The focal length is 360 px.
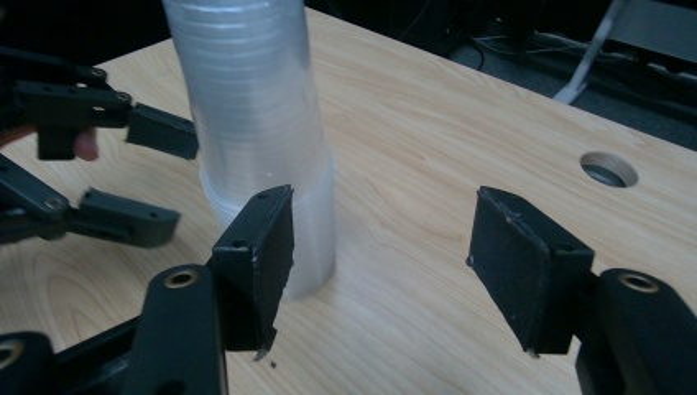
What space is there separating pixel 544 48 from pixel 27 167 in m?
2.06

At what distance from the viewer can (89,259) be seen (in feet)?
0.86

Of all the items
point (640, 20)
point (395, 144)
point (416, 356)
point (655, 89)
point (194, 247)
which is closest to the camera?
point (416, 356)

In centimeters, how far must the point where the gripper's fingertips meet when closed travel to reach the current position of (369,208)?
18.8

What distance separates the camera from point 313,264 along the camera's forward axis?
22.2cm

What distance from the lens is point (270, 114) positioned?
145mm

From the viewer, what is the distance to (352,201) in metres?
0.30

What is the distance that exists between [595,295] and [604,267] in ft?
0.81

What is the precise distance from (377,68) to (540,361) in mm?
366

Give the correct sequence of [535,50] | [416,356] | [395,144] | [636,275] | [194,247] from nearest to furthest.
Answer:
[636,275], [416,356], [194,247], [395,144], [535,50]

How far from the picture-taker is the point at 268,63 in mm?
133

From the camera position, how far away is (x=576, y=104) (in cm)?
147.6

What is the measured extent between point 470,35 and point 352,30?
1525mm

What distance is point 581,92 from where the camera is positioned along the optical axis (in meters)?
1.52

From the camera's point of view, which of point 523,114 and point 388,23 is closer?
point 523,114

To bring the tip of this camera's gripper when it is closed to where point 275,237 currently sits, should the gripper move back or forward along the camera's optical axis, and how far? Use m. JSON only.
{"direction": "back", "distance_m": 0.029}

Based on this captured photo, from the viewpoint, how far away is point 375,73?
449 mm

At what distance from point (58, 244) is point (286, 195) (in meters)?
0.27

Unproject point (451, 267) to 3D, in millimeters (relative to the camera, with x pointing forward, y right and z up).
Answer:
(262, 76, -52)

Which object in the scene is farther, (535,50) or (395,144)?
(535,50)

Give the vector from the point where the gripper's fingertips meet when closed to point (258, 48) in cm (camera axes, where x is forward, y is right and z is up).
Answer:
(1.6, -4.1, 6.0)

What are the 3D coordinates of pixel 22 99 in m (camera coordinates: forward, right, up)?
(0.172, -0.158, 0.047)

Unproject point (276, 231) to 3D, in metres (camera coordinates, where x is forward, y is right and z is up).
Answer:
(0.084, -0.017, -0.008)

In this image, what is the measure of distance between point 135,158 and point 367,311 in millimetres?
261

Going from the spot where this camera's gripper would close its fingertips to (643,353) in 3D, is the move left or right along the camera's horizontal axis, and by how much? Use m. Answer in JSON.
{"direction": "right", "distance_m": 0.033}

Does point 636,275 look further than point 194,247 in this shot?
No

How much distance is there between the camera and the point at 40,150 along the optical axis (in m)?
0.20
